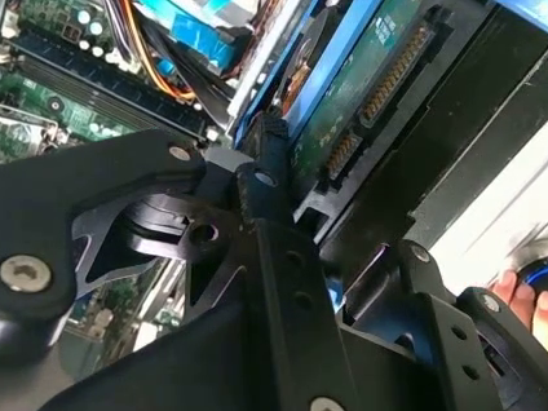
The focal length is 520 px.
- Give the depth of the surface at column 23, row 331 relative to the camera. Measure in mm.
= 63
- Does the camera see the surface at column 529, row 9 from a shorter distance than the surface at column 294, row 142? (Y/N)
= Y.
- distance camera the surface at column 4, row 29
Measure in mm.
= 312
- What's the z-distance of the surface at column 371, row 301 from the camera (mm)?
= 120
